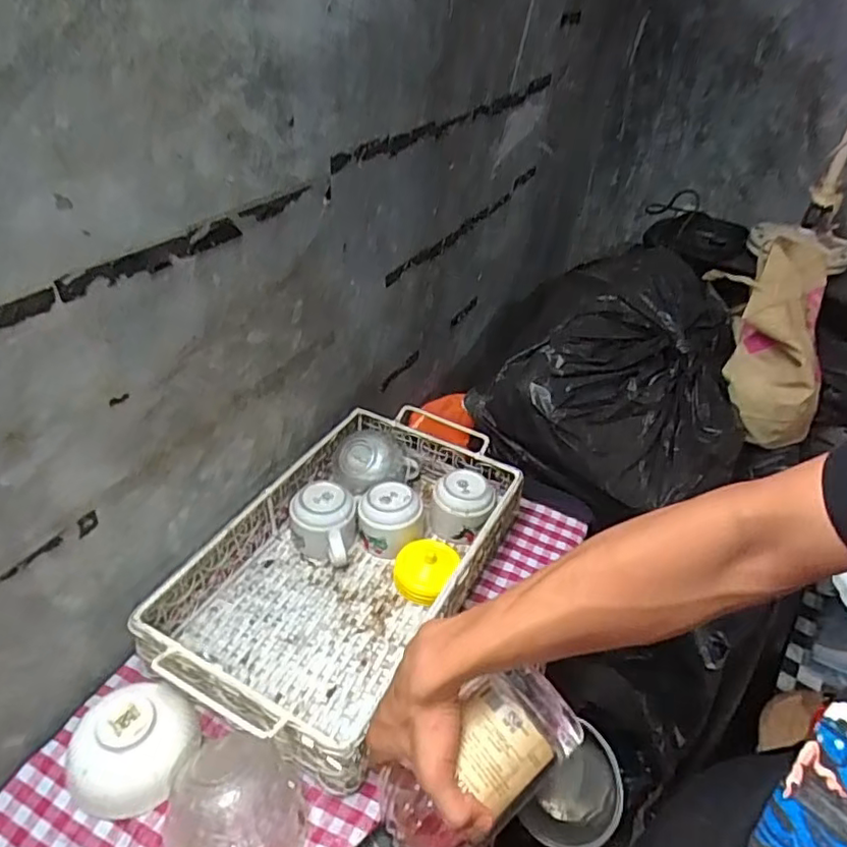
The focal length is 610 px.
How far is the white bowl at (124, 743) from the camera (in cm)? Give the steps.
Edges: (132, 684), (132, 818)
True span ≈ 11.9 cm
Span in the image = 818 - 684 = 134 px
Distance = focal length · true span / span in the image = 610 · 11.9 / 134 = 54.2 cm
